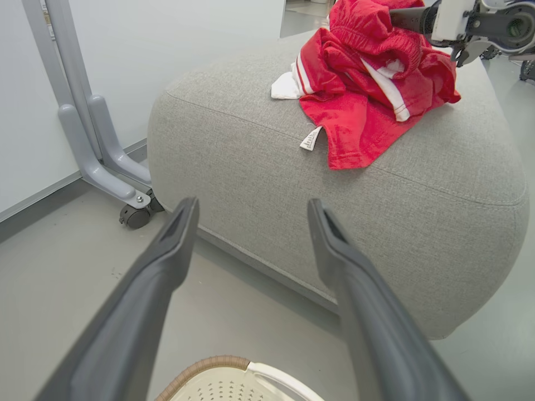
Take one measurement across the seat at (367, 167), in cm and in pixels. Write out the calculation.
Actual span ≈ 50.8 cm
Opposite edges: (163, 90), (527, 228)
Span in the image = √((527 - 163)² + (228 - 90)²) = 389 px
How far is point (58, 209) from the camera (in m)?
0.652
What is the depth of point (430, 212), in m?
0.287
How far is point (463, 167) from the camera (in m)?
0.292
